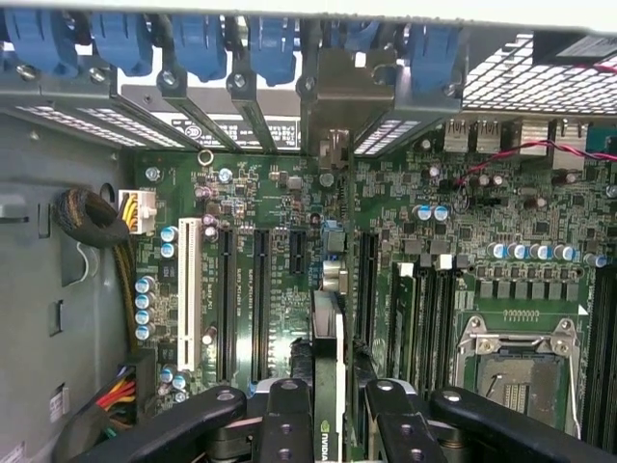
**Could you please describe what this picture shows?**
The picture shows a black gripper holding a thin card above a green circuit board inside a metal computer case with blue clips along its upper edge.

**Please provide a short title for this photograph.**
Robotic Gripper Inside a Computer Case

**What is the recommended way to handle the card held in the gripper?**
Gently, by its edges.

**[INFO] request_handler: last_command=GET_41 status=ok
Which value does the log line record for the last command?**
The log line records the last command as GET_41.

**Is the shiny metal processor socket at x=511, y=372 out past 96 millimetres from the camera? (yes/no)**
yes

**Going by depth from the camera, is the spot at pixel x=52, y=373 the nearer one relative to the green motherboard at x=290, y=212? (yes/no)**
yes

